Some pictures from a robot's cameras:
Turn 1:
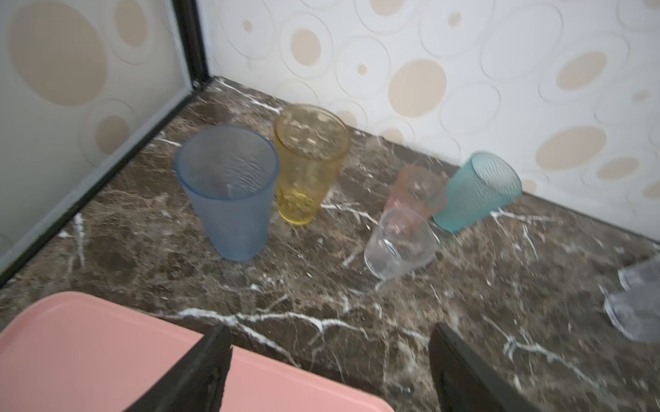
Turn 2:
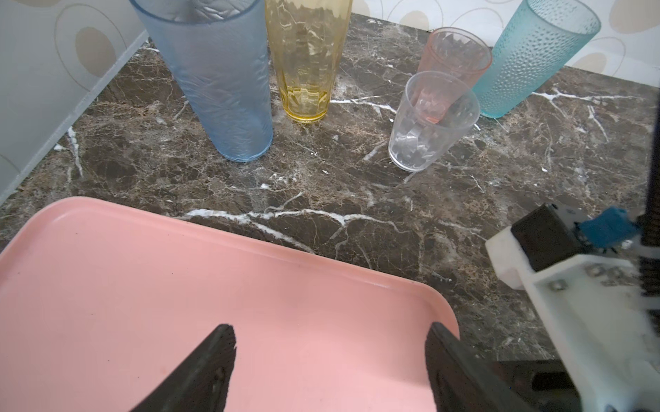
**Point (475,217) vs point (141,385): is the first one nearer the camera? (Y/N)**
N

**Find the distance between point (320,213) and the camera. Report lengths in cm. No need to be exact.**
About 25 centimetres.

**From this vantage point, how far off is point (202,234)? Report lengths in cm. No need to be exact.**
Roughly 22 centimetres.

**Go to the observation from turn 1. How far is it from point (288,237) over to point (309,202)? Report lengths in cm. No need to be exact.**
Best guess: 6 centimetres.

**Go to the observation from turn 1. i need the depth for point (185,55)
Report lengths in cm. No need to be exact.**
Depth: 46 centimetres.

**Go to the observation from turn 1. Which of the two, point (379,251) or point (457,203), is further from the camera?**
Probably point (457,203).

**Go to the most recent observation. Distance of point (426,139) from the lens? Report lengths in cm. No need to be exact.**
About 23 centimetres from the camera.

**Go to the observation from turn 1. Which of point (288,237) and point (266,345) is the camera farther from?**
My answer is point (288,237).

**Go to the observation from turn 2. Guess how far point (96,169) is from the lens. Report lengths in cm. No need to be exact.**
Approximately 24 centimetres.

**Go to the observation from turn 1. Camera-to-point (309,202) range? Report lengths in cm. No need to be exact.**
Depth: 30 centimetres.

